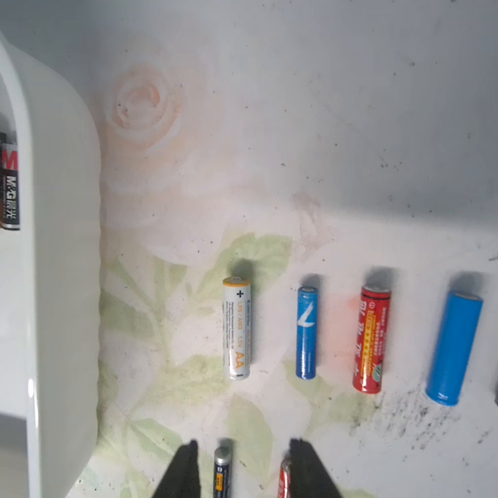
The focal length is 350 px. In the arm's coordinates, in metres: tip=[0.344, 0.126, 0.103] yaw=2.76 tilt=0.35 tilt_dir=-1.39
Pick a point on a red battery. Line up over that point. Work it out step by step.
Red battery: pixel (373, 306)
Spot straight below the gripper: (269, 329)
Error right in the picture: about 0.049 m
Error up in the picture: about 0.018 m
Picture right, in the arm's axes = (cos(yaw), sin(yaw)) = (cos(2.76), sin(2.76)) = (-0.928, 0.372)
Picture up, in the arm's axes = (-sin(yaw), cos(yaw)) = (-0.372, -0.928)
Move = error right * picture right + error up * picture up = 0.049 * (-0.928, 0.372) + 0.018 * (-0.372, -0.928) = (-0.052, 0.002) m
Target = tip + move = (0.344, 0.126) + (-0.052, 0.002) = (0.292, 0.128) m
Distance to move = sqrt((-0.052)^2 + 0.002^2) = 0.052 m
Lined up before the move (within 0.02 m)? 0.052 >= 0.02, so no
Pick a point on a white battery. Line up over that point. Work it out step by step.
White battery: pixel (236, 284)
Spot straight below the gripper: (269, 329)
Error right in the picture: about -0.015 m
Error up in the picture: about 0.025 m
Picture right, in the arm's axes = (cos(yaw), sin(yaw)) = (cos(2.76), sin(2.76)) = (-0.928, 0.372)
Picture up, in the arm's axes = (-sin(yaw), cos(yaw)) = (-0.372, -0.928)
Move = error right * picture right + error up * picture up = -0.015 * (-0.928, 0.372) + 0.025 * (-0.372, -0.928) = (0.005, -0.029) m
Target = tip + move = (0.344, 0.126) + (0.005, -0.029) = (0.349, 0.097) m
Distance to move = sqrt(0.005^2 + (-0.029)^2) = 0.029 m
Lined up before the move (within 0.02 m)? 0.029 >= 0.02, so no
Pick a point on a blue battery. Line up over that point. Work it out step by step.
Blue battery: pixel (463, 306)
Spot straight below the gripper: (269, 329)
Error right in the picture: about 0.086 m
Error up in the picture: about 0.020 m
Picture right, in the arm's axes = (cos(yaw), sin(yaw)) = (cos(2.76), sin(2.76)) = (-0.928, 0.372)
Picture up, in the arm's axes = (-sin(yaw), cos(yaw)) = (-0.372, -0.928)
Move = error right * picture right + error up * picture up = 0.086 * (-0.928, 0.372) + 0.020 * (-0.372, -0.928) = (-0.087, 0.013) m
Target = tip + move = (0.344, 0.126) + (-0.087, 0.013) = (0.257, 0.139) m
Distance to move = sqrt((-0.087)^2 + 0.013^2) = 0.088 m
Lined up before the move (within 0.02 m)? 0.088 >= 0.02, so no
